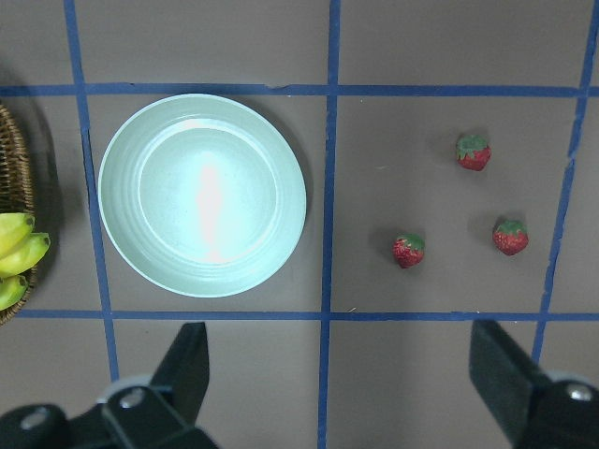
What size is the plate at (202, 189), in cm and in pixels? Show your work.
True size ≈ 19.6 cm
Opposite edges: (98, 195), (305, 195)
Size in the image = 305 - 98 = 207 px
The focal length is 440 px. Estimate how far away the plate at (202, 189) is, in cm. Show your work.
Distance = focal length · true size / size in the image = 440 · 19.6 / 207 = 41.7 cm
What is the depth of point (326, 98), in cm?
41.3
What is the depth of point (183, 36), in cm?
39.7
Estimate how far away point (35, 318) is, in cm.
48.1
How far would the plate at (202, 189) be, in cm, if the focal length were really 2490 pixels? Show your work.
Distance = focal length · true size / size in the image = 2490 · 19.6 / 207 = 235.8 cm
